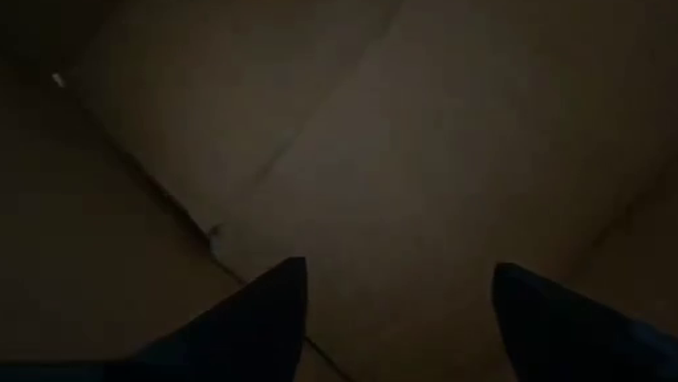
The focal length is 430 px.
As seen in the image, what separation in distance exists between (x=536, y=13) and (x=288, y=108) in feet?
0.451

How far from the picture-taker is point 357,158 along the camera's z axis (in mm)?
232

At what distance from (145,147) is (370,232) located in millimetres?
136

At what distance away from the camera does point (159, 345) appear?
6.3cm

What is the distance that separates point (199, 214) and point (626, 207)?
0.732 ft

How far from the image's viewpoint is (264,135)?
0.792ft

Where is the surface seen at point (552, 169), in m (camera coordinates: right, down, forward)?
(0.107, -0.011, 0.211)

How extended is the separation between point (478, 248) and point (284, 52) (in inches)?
5.82

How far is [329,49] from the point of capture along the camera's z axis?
0.236 meters

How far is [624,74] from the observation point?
20.5 cm

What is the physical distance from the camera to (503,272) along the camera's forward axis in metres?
0.099

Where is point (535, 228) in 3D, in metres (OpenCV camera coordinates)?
(0.099, 0.019, 0.212)

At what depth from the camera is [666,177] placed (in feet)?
0.648

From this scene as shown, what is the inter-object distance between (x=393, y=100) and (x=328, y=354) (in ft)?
0.462

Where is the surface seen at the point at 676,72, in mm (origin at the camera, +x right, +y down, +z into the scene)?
(164, -58, 201)

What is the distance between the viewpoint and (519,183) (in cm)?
21.4

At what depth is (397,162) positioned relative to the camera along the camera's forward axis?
8.94 inches

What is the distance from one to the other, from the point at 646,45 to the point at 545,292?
0.618ft
